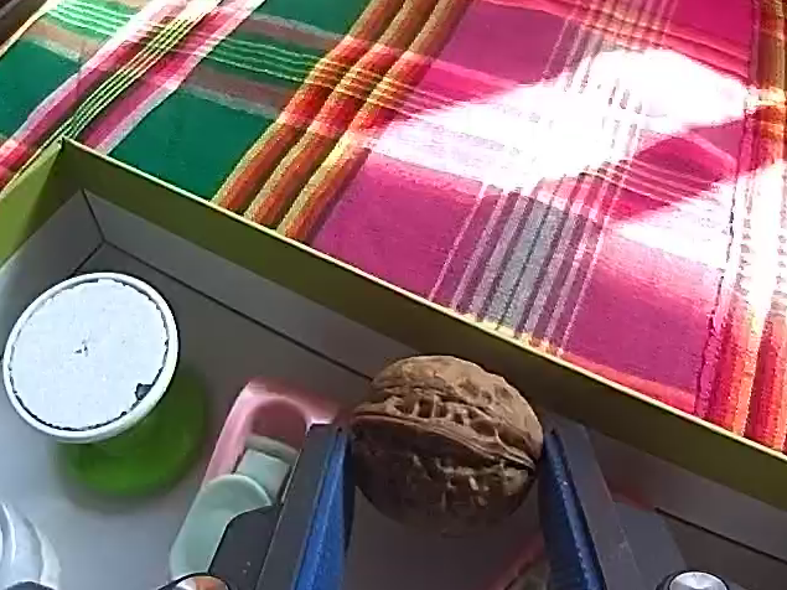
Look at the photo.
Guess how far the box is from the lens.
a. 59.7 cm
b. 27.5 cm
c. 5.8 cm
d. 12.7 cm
d
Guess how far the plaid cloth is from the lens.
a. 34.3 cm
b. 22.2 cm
b
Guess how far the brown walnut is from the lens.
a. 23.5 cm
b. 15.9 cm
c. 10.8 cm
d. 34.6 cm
c
